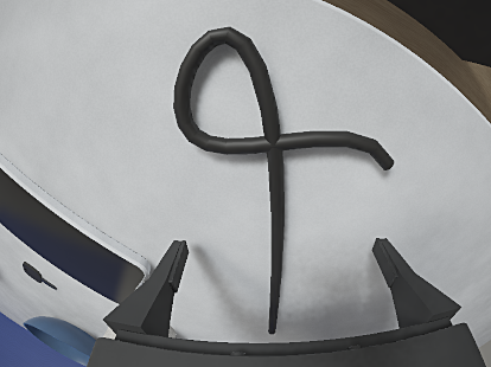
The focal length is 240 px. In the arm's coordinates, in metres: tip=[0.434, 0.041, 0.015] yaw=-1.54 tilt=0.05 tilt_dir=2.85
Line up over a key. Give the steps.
Key: pixel (36, 275)
Where the gripper would land: (283, 241)
Offset right in the picture ≈ -0.232 m
Offset up in the picture ≈ -0.064 m
Picture right, in the arm's axes = (cos(yaw), sin(yaw)) = (cos(-1.54), sin(-1.54)) = (0.031, -1.000)
Picture up, in the arm's axes = (-sin(yaw), cos(yaw)) = (1.000, 0.031)
Move = offset right × picture right + offset up × picture up = -0.232 × (0.031, -1.000) + (-0.064) × (1.000, 0.031) = (-0.071, 0.230) m
New position = tip + move = (0.434, 0.041) + (-0.071, 0.230) = (0.363, 0.271) m
Distance to move = √((-0.071)² + 0.230²) = 0.241 m
Lined up before the move (within 0.02 m)? 0.241 ≥ 0.02, so no
